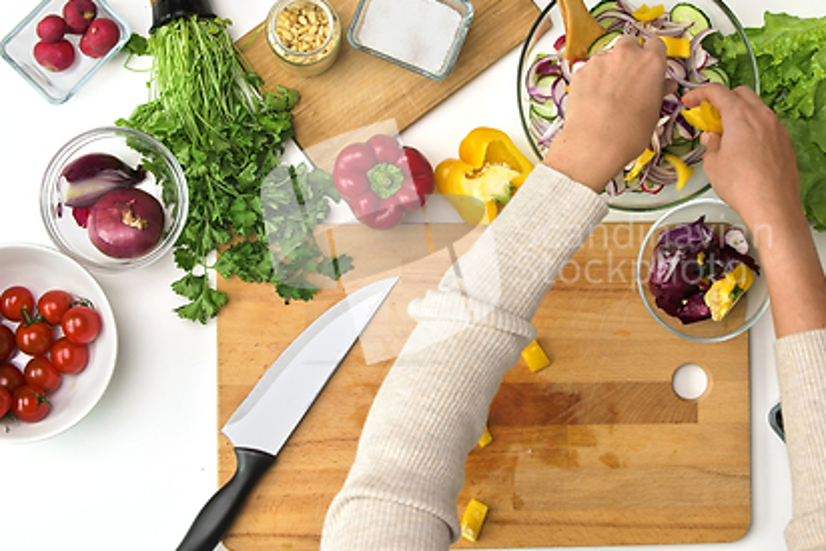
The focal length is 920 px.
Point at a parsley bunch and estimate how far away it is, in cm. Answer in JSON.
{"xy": [231, 169], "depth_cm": 77.5}
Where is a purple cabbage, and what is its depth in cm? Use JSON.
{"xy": [690, 271], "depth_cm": 74.4}
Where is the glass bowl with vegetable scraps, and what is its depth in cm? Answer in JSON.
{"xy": [686, 67], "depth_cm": 71.2}
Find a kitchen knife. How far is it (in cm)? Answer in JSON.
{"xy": [277, 413], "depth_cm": 77.2}
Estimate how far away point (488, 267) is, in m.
0.618
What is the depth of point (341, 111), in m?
0.800
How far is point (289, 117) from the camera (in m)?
0.788
